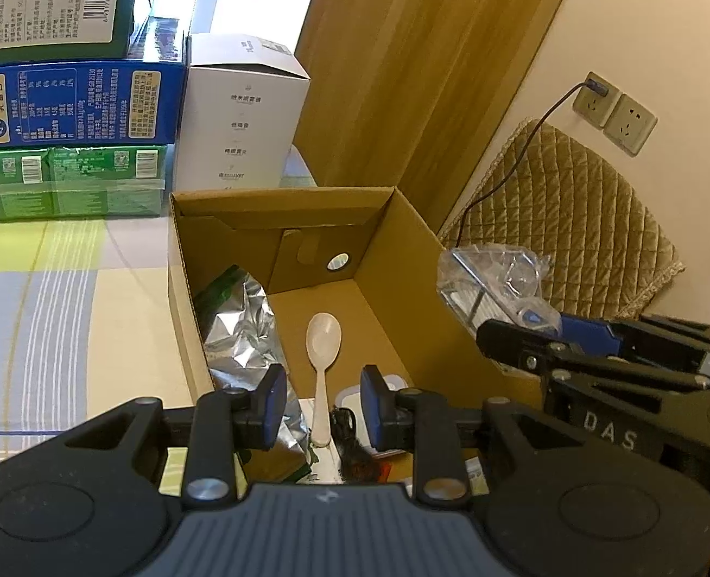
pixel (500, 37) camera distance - 629 millimetres.
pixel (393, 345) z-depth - 417 millimetres.
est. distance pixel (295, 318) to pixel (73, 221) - 280 millimetres.
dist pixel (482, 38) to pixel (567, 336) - 667 millimetres.
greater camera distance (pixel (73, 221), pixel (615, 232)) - Pixel (615, 232).
